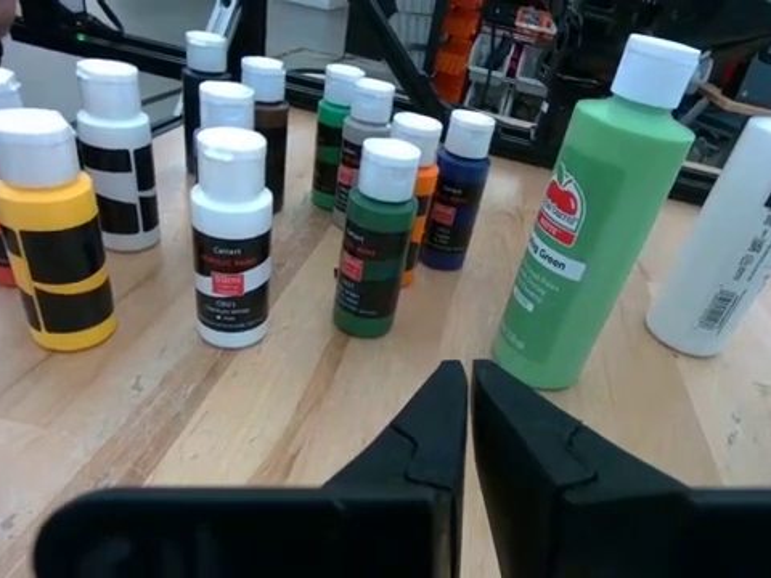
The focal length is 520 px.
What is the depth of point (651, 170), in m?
0.204
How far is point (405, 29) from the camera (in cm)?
230.8
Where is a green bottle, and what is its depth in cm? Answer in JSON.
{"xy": [587, 227], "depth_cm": 21.8}
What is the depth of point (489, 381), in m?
0.092
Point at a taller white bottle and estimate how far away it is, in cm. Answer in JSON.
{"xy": [757, 217], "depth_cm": 27.0}
